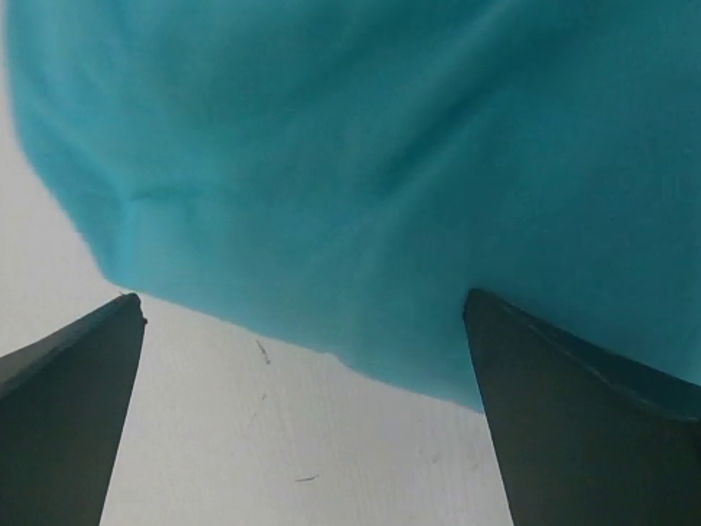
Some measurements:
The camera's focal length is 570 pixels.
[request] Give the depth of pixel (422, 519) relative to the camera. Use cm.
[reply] The camera is 27.4 centimeters from pixel (422, 519).
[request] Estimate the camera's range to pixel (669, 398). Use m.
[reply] 0.082 meters from the camera.
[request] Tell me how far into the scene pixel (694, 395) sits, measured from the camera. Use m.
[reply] 0.084 meters from the camera.
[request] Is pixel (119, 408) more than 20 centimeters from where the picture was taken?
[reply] nope
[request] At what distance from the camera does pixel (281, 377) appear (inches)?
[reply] Roughly 10.8 inches.
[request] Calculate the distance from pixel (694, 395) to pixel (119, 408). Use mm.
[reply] roughly 111 millimeters
